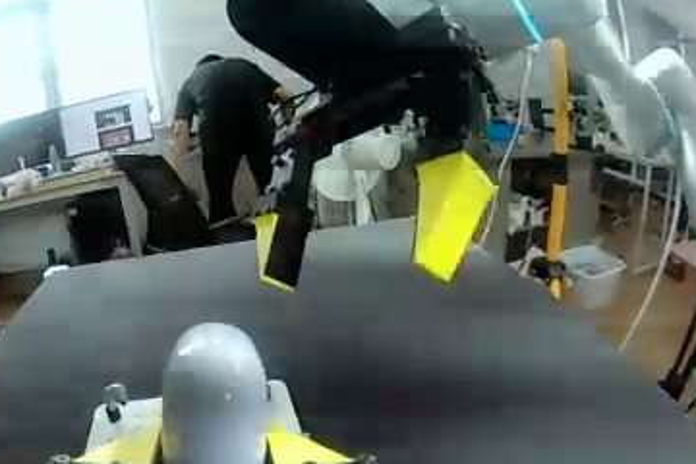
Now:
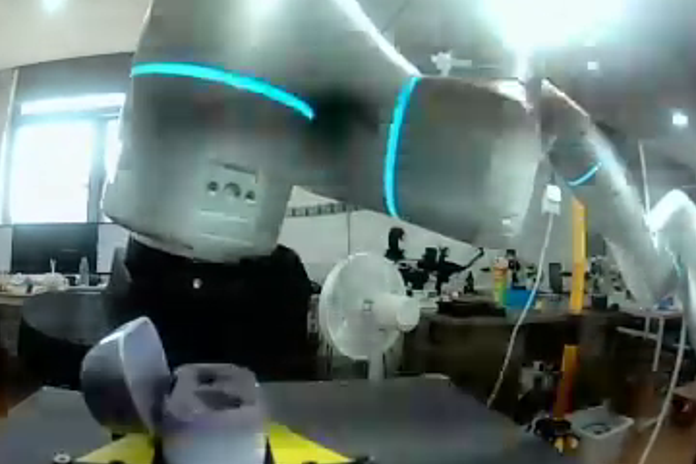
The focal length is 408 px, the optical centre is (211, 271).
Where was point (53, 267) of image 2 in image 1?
[22, 164]
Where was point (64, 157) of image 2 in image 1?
[10, 53]
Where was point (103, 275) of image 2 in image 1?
[75, 158]
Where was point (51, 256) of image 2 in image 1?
[18, 154]
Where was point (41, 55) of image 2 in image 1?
out of view
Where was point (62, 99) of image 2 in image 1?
out of view
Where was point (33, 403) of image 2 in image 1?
[26, 313]
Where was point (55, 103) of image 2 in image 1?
out of view
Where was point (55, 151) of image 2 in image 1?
out of view
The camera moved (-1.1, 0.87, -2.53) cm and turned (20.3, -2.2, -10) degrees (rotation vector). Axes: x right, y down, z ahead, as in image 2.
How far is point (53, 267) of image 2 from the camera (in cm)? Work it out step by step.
Same point in image 1: (22, 164)
Lens distortion: too large to triangulate
Estimated depth ≈ 246.7 cm
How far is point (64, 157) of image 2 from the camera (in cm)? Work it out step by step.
Same point in image 1: (10, 53)
Lens distortion: too large to triangulate
Estimated depth ≈ 296.7 cm
